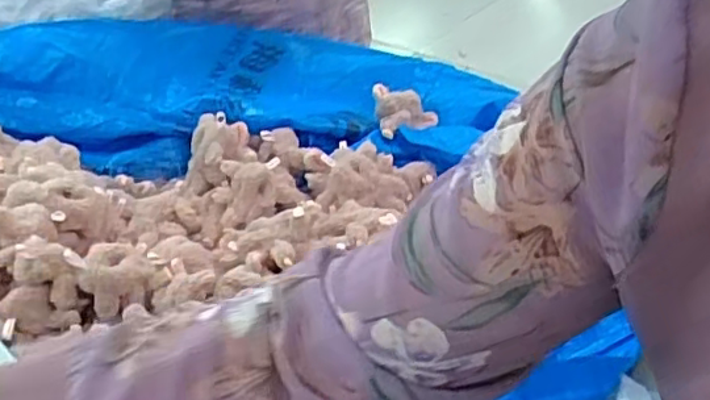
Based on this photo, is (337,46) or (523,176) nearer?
(523,176)

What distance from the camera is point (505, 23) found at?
1.90 m

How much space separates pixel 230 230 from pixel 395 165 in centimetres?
29.8

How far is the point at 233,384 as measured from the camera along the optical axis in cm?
36.7

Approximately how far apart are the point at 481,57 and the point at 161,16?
2.604 feet

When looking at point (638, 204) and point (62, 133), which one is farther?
point (62, 133)

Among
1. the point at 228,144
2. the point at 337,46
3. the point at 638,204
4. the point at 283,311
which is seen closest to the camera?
the point at 638,204

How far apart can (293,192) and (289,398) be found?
89.2 centimetres

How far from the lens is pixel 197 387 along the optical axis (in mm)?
363

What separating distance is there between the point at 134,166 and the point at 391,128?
1.460 feet

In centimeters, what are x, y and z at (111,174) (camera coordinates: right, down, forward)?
(-40.7, -4.3, 124.3)

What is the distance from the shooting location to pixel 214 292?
1.03 metres

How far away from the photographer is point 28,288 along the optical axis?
94.9 cm

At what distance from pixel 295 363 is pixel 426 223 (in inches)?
3.77

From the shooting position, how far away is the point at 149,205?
1174 mm

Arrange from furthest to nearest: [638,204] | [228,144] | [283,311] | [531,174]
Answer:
[228,144] → [283,311] → [531,174] → [638,204]

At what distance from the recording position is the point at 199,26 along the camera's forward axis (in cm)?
137.6

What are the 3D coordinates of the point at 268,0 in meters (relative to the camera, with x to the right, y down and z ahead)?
(-0.169, -0.391, 1.460)

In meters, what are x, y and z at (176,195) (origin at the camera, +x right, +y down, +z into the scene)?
(-0.291, -0.008, 1.218)

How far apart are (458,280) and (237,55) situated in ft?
3.70

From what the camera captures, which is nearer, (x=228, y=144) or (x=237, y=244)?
(x=237, y=244)

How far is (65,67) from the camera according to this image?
1.28m

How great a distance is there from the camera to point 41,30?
1.25m
